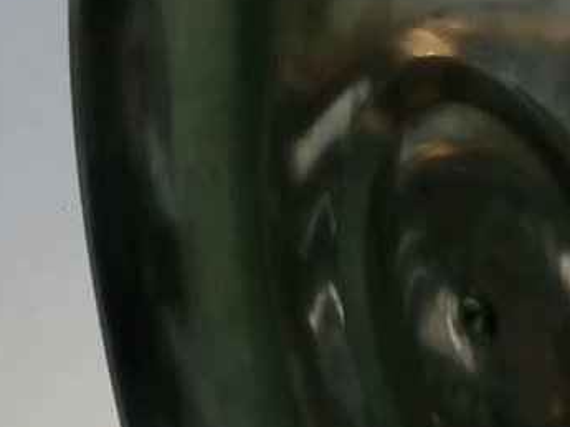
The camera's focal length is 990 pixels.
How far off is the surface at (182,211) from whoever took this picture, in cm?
21.8 cm

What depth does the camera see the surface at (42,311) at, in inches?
28.9 in

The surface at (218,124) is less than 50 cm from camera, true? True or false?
True

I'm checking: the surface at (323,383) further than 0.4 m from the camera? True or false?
False

